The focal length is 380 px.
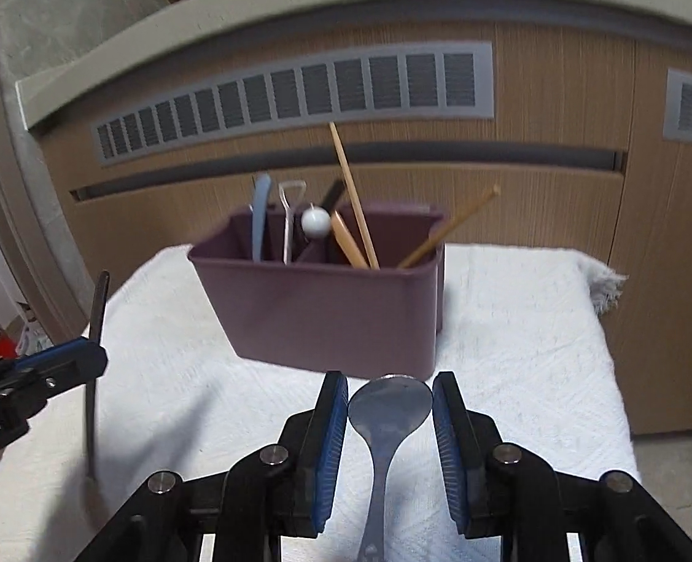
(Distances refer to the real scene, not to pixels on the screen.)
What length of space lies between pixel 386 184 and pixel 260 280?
216 millimetres

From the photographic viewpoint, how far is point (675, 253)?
1.090 feet

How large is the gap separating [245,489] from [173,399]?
0.26 m

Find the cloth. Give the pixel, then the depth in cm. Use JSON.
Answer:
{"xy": [515, 335], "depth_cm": 28.8}

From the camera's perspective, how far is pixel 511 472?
2.72 inches

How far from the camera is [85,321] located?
68.3 cm

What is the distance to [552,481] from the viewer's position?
0.207ft

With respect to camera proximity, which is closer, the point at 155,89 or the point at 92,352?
the point at 92,352

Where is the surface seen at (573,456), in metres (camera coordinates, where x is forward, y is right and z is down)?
(0.189, 0.142, 0.113)

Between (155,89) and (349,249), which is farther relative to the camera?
(155,89)

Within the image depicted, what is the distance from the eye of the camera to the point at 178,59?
1.252 ft

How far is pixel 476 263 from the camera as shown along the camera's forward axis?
38.4 centimetres

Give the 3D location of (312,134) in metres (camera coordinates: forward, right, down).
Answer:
(0.399, -0.040, -0.163)

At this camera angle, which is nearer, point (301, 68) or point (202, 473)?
point (202, 473)

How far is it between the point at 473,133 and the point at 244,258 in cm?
25.4

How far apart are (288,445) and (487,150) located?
0.36 m

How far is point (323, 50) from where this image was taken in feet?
1.12

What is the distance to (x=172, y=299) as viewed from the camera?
1.363 feet
